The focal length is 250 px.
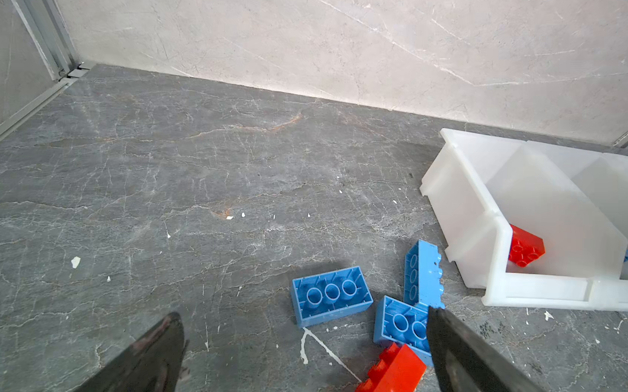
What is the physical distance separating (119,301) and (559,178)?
1.470 ft

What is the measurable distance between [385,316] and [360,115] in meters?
0.33

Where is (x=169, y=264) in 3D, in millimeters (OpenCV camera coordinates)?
(-130, 57, 224)

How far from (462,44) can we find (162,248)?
54.5cm

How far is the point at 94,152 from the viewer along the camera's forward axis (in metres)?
0.29

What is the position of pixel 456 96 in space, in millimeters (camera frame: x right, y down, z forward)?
(288, -189, 508)

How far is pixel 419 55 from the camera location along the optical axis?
1.477ft

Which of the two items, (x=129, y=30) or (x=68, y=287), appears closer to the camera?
(x=68, y=287)

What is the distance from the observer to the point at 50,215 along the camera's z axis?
230mm

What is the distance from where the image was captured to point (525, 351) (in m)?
0.24

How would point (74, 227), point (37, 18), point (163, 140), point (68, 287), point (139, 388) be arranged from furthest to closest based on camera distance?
point (37, 18), point (163, 140), point (74, 227), point (68, 287), point (139, 388)

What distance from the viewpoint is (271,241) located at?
258mm

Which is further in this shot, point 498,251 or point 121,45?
point 121,45

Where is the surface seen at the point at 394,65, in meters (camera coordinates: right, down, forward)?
(0.149, -0.226, 0.461)

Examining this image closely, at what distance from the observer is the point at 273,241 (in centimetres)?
25.9

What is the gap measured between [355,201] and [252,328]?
176 millimetres

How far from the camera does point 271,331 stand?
0.21 m

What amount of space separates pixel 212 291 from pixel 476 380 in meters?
0.20

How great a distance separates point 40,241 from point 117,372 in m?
0.23

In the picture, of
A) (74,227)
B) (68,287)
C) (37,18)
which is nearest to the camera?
(68,287)

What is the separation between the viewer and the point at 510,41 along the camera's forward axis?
0.44 meters

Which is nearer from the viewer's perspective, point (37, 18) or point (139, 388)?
point (139, 388)

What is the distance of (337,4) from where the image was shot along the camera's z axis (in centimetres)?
39.1
